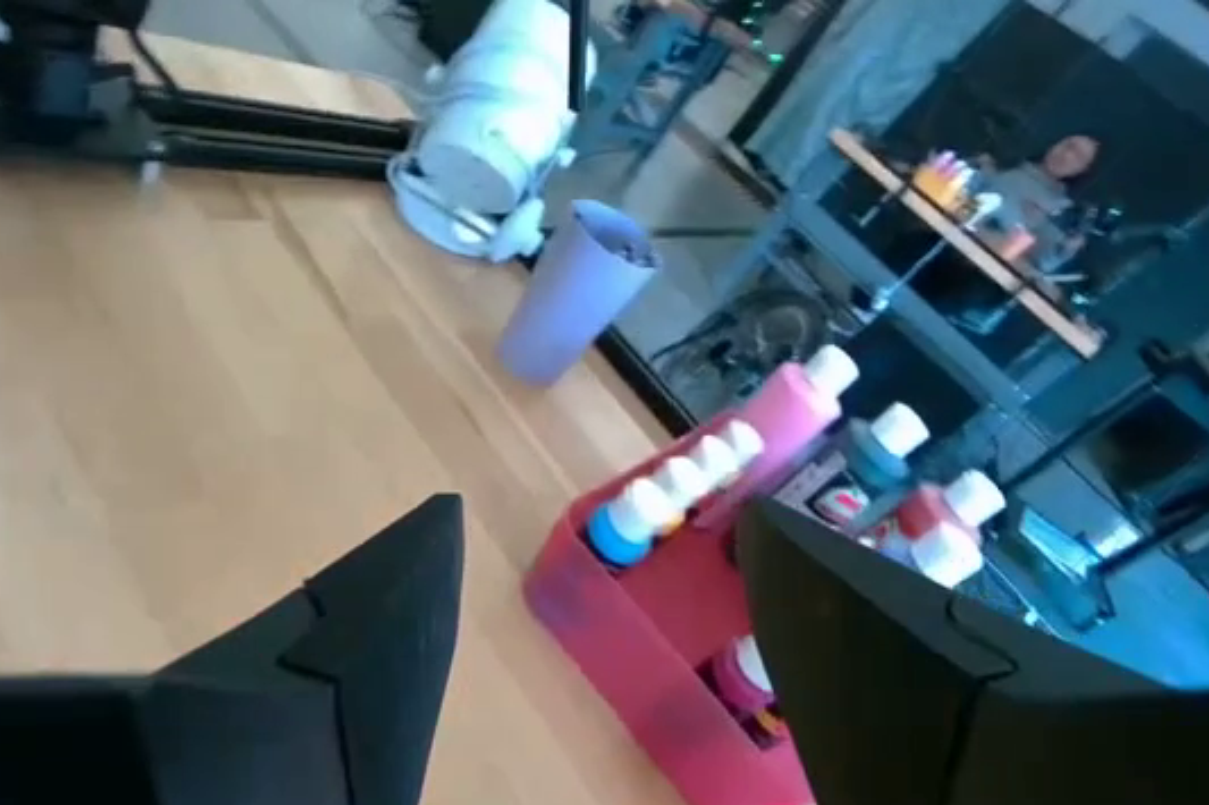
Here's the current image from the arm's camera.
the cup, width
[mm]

about 67 mm

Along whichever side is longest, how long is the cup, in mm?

about 146 mm

